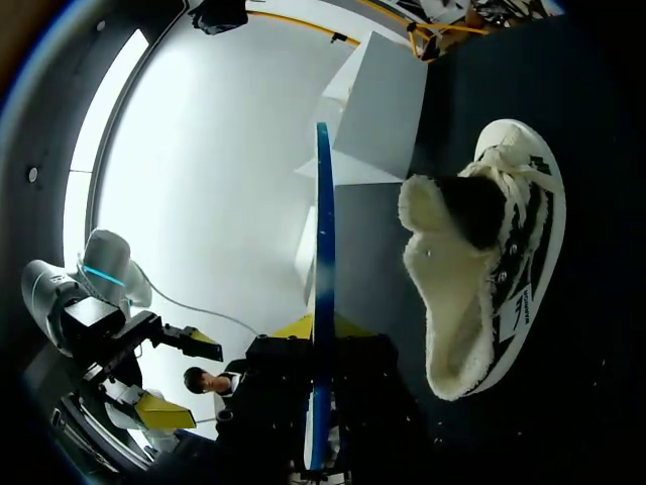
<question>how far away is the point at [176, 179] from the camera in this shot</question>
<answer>1207mm</answer>
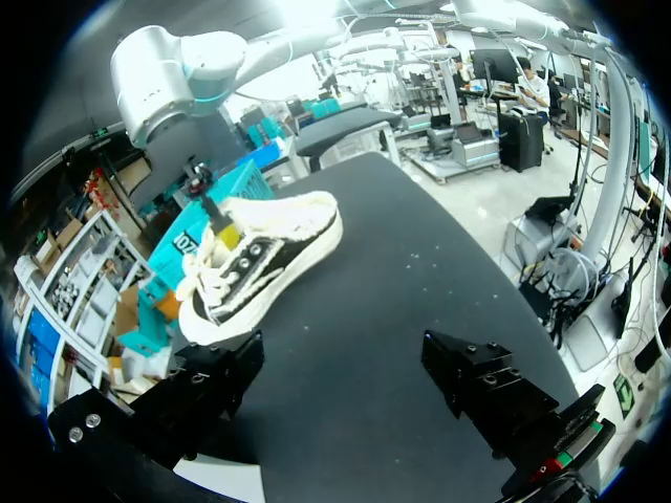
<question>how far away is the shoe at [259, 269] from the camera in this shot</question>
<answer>209mm</answer>
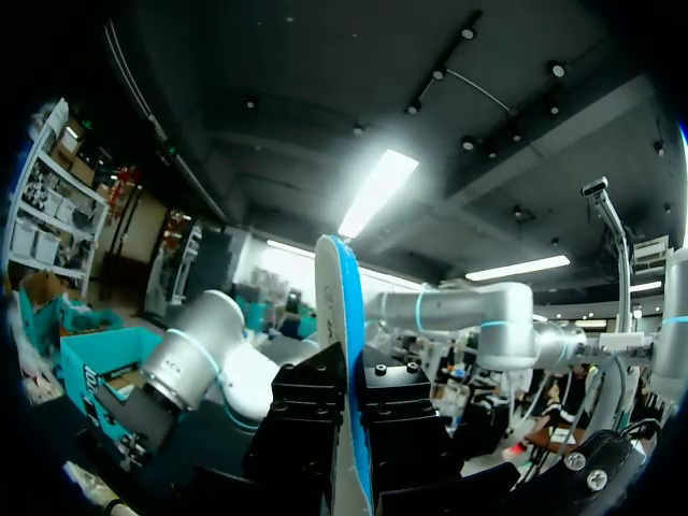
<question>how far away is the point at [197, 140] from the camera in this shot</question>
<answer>2286mm</answer>
